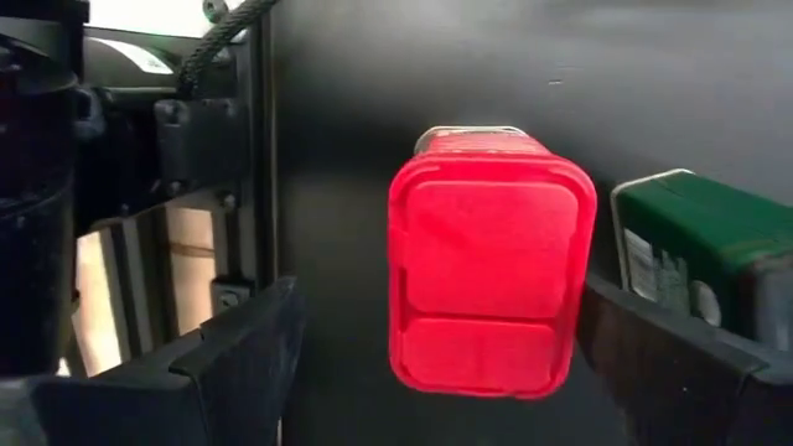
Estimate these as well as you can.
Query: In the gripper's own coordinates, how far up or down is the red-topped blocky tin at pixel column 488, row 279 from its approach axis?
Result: up by 1.4 centimetres
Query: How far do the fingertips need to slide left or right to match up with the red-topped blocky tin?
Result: right by 1.0 centimetres
